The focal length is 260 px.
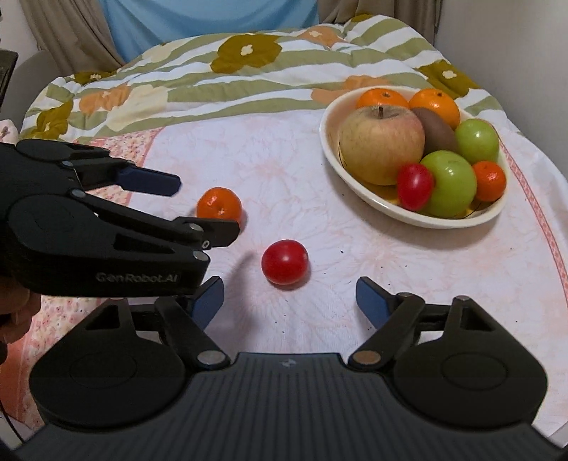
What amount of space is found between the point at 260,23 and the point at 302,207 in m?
1.385

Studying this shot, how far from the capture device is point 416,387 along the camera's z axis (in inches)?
1.71

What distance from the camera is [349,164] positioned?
20.5cm

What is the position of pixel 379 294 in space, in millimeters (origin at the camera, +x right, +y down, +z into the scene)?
(40, 33, 108)

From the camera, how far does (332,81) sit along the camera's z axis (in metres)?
0.670

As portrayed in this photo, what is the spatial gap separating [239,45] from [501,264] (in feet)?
3.196

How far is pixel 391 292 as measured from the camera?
178mm

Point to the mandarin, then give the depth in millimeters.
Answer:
(219,206), 198 millimeters

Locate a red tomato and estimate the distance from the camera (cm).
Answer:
(284, 261), 17.5 cm

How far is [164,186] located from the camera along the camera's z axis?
17.9 centimetres

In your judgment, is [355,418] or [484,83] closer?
[355,418]

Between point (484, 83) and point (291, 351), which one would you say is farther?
point (484, 83)

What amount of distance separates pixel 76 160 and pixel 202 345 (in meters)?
0.146

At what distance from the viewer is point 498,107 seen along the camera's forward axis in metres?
0.510

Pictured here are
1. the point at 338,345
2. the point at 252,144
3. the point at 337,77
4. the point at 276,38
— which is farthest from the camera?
the point at 276,38

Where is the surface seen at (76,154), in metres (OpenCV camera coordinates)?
(-0.141, -0.044, 0.131)

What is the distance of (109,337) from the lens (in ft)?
0.183

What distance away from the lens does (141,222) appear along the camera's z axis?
0.103 metres

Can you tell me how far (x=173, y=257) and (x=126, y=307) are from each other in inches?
1.06
